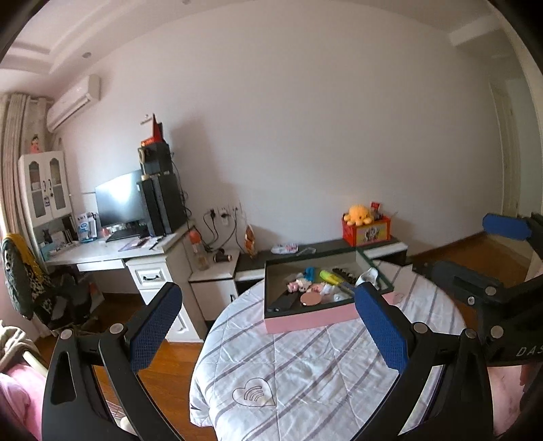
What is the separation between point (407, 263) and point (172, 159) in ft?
6.00

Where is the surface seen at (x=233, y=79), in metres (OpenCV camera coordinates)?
(-0.231, -1.025, 1.232)

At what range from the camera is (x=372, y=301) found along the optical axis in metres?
0.09

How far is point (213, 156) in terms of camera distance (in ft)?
4.51

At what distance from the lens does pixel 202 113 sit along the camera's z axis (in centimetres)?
129.6

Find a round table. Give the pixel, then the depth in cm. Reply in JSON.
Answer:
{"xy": [288, 366], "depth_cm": 29.5}

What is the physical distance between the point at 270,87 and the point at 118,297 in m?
2.42

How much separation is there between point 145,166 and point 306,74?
4.173 feet

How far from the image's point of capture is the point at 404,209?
1469mm

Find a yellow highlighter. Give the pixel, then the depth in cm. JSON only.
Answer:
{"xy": [331, 276], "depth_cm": 51.2}

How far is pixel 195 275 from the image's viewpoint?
1.25 m

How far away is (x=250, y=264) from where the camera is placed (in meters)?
1.36

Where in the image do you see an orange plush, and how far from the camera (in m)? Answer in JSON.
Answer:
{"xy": [358, 214], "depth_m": 1.290}

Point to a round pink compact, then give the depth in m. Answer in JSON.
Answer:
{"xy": [311, 299], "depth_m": 0.395}

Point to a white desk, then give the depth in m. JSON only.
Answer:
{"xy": [102, 251], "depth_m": 1.097}

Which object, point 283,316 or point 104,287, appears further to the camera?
point 104,287

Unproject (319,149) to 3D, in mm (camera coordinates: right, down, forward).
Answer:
(373, -510, 1364)

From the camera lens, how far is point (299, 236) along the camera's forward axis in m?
1.52

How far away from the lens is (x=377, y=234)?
1.31m

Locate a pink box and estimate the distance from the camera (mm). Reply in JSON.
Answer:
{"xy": [305, 319], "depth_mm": 373}

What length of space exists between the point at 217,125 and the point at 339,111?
0.88 metres

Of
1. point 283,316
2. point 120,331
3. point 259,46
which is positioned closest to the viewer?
point 120,331

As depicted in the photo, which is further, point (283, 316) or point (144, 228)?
point (144, 228)
